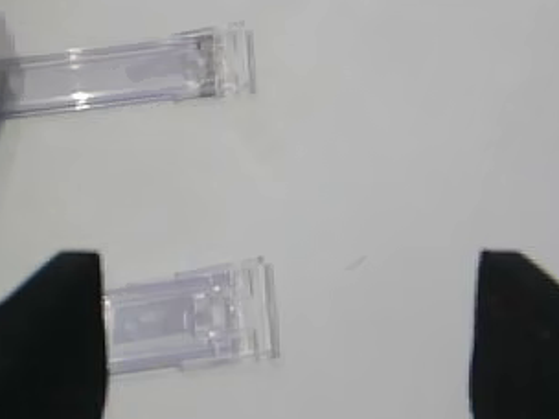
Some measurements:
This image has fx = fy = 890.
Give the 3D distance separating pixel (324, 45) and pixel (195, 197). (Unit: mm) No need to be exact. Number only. 98
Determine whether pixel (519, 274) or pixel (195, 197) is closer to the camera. pixel (519, 274)
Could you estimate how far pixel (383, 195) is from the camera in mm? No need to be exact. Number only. 372
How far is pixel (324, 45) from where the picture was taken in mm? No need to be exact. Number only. 415
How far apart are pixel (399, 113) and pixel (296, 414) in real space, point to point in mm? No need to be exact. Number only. 139
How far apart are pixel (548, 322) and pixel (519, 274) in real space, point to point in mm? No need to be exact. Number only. 13
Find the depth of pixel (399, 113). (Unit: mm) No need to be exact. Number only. 392
